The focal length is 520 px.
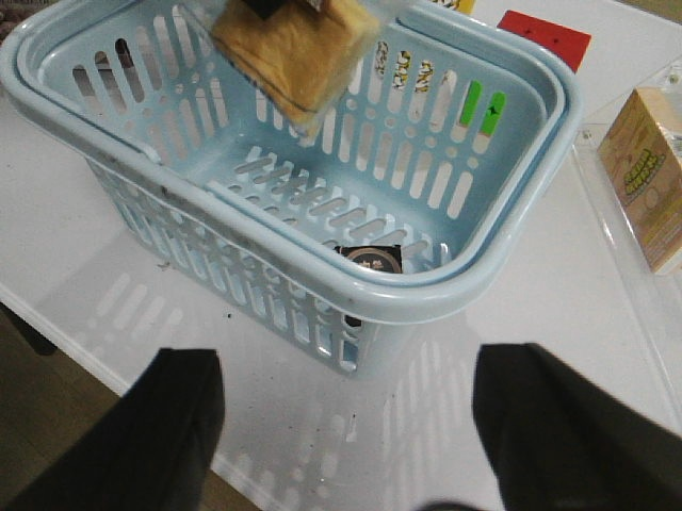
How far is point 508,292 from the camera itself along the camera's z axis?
0.456 m

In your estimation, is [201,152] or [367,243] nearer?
[367,243]

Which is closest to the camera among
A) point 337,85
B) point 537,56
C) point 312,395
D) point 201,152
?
point 337,85

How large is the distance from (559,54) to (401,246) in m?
0.244

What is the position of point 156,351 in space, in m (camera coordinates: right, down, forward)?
(-0.139, 0.083, 0.402)

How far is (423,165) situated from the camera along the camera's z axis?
0.464 meters

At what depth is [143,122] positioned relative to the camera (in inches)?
16.53

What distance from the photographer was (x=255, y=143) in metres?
0.527

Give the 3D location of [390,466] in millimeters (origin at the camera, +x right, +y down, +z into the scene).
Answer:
(37, 155, 367)

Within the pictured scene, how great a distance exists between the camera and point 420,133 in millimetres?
419

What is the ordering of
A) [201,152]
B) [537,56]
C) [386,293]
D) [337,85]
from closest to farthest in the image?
[386,293] < [337,85] < [537,56] < [201,152]

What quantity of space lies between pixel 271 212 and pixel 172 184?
226 mm

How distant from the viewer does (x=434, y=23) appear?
1.178 feet

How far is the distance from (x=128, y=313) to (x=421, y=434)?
244 millimetres

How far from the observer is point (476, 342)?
42.6 cm

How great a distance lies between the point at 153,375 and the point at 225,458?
0.294 m

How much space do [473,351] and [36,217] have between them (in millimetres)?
392

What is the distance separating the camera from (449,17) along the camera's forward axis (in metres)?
0.356

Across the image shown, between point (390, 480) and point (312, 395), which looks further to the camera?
point (312, 395)

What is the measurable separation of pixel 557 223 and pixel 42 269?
46.2 centimetres

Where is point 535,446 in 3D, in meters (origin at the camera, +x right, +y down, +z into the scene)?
(0.030, 0.030, 0.079)

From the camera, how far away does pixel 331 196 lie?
493 mm

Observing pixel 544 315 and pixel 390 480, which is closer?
pixel 390 480
